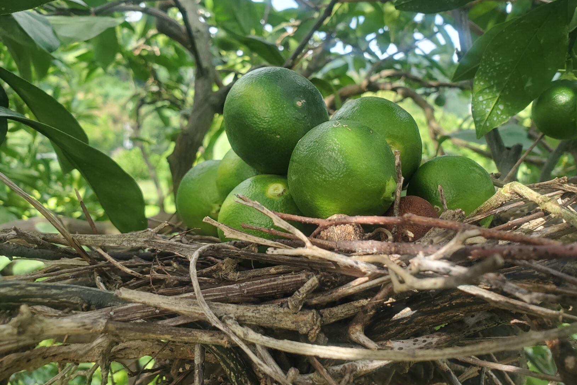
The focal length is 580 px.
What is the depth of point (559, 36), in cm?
34.2
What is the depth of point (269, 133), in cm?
32.5
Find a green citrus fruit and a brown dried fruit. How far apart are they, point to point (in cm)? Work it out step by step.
Green citrus fruit: pixel (343, 170), depth ≈ 28.3 cm
Brown dried fruit: pixel (413, 209), depth ≈ 29.2 cm
Gap across the image ≈ 4.0 cm
Depth gap = 29.2 − 28.3 = 0.9 cm
Straight-line distance = √(gap across the image² + depth gap²) = √(4.0² + 0.9²) = 4.1 cm
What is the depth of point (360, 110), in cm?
33.9
